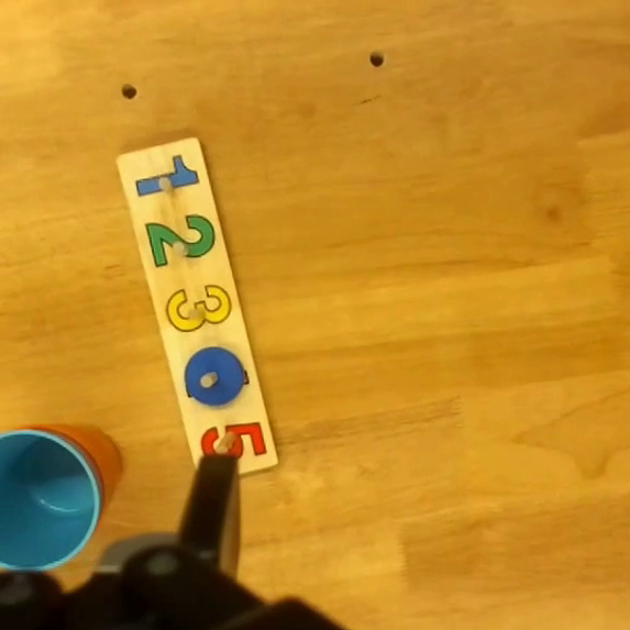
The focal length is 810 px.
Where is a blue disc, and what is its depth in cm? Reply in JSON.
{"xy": [217, 378], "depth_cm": 53.4}
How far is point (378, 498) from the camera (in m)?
0.544
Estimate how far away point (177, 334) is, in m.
0.532
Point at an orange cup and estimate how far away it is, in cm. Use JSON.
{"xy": [102, 456], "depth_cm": 48.5}
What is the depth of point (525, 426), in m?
0.540
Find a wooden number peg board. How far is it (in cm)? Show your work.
Pixel: (177, 275)
Edges: (157, 146), (235, 451)
Apparent size = sqrt((235 - 157)^2 + (451 - 146)^2) = 315 px
Physical size ≈ 20.5 cm
Depth = focal length * physical size / apparent size = 810 * 20.5 / 315 = 52.7 cm
